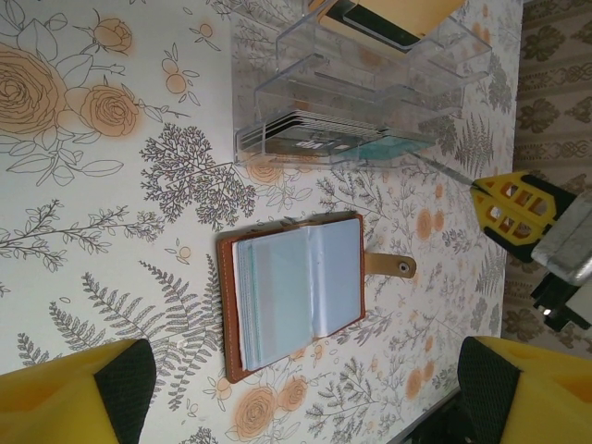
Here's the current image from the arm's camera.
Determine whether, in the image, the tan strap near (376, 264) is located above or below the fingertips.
The tan strap near (376, 264) appears above the fingertips in the image.
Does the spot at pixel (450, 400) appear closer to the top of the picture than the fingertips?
No.
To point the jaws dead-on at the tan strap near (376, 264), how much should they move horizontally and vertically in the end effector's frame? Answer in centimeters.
The alignment correction needed for the tan strap near (376, 264) in gripper coordinates is 7.4 cm to the right and 12.0 cm down.
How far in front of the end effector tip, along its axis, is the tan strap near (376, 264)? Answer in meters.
Looks like 0.233 m.
